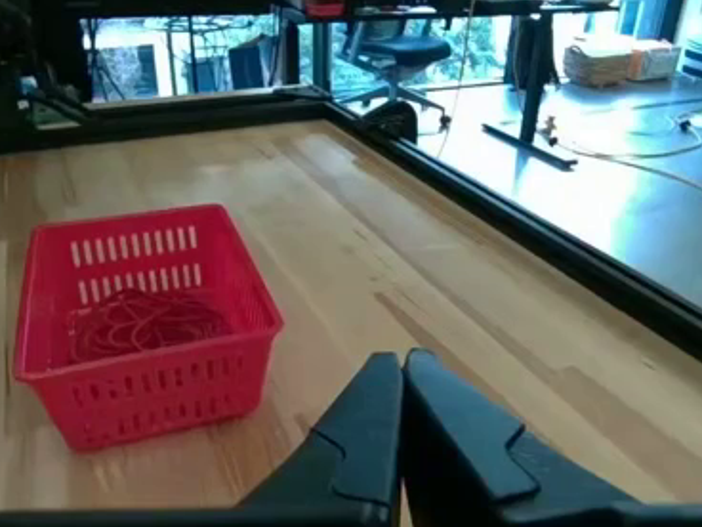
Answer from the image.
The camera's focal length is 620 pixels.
Query: Find the distance between the spot at <475, 65> and the spot at <468, 98>.
A: 0.11 m
B: 0.25 m
Result: B
Query: Find the distance between the spot at <477, 67> and the spot at <691, 453>.
A: 4.04 m
B: 8.77 m
Result: A
Query: Find the distance between the spot at <470, 168> and the spot at <357, 130>.
A: 2.48 m
B: 4.45 m
Result: A
Query: From where this photo was taken, how far away is the spot at <468, 98>?
A: 3.96 m
B: 2.62 m
Result: A
Query: closer one? the spot at <691, 453> / the spot at <470, 168>
A: the spot at <691, 453>
B: the spot at <470, 168>
Result: A
